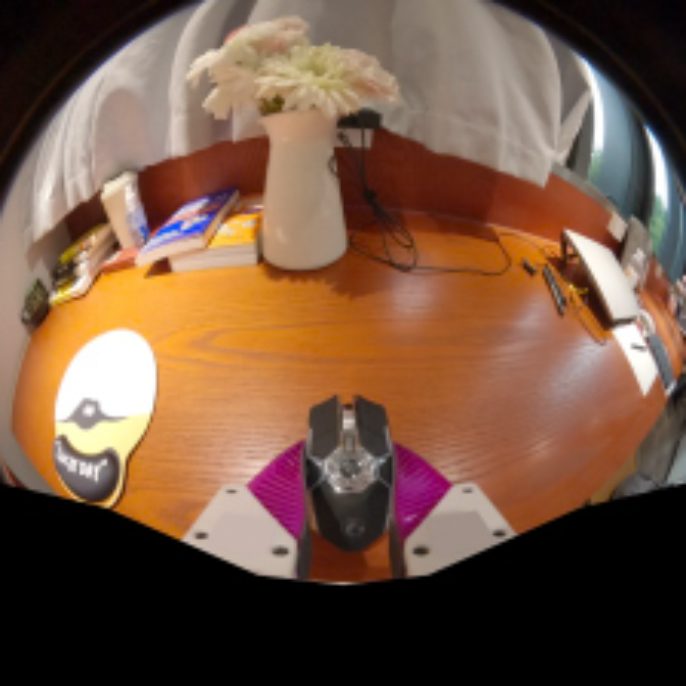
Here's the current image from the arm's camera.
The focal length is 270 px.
Q: Give a pixel on a wooden table, and its distance along the optical axis in mm.
A: (460,353), 283 millimeters
Q: What distance is point (470,237) from the camera at, in mm? Roughly is fine. Reply in plain English.
A: 475 millimeters, roughly.
Q: Range to point (561,402), in mm? Roughly is fine. Reply in plain English.
A: About 239 millimeters from the camera.
